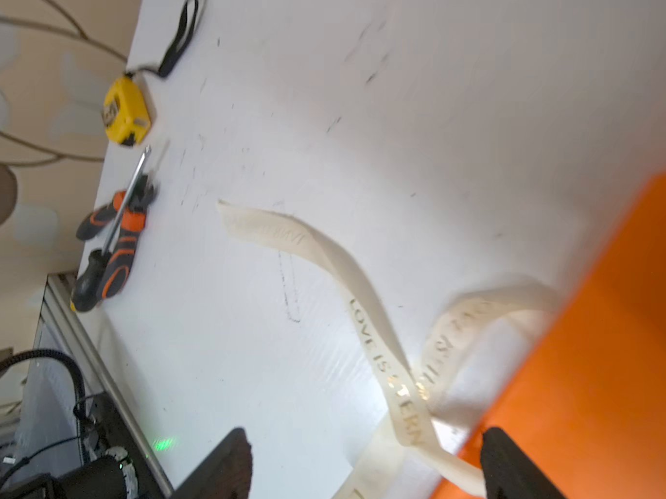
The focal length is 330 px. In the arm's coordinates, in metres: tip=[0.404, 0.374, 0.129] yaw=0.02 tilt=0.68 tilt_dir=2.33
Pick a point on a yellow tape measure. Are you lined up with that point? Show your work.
Yellow tape measure: pixel (126, 111)
Where the gripper would land if it went straight down: (452, 352)
Offset right in the picture ≈ -0.328 m
Offset up in the picture ≈ 0.198 m
Picture right, in the arm's axes = (cos(yaw), sin(yaw)) = (cos(0.02), sin(0.02)) = (1.000, 0.020)
Picture up, in the arm's axes = (-sin(yaw), cos(yaw)) = (-0.020, 1.000)
Move = offset right * picture right + offset up * picture up = -0.328 * (1.000, 0.020) + 0.198 * (-0.020, 1.000) = (-0.332, 0.191) m
Target = tip + move = (0.404, 0.374) + (-0.332, 0.191) = (0.072, 0.565) m
Distance to move = sqrt((-0.332)^2 + 0.191^2) = 0.383 m
Lined up (within 0.02 m)? 0.383 >= 0.02, so no
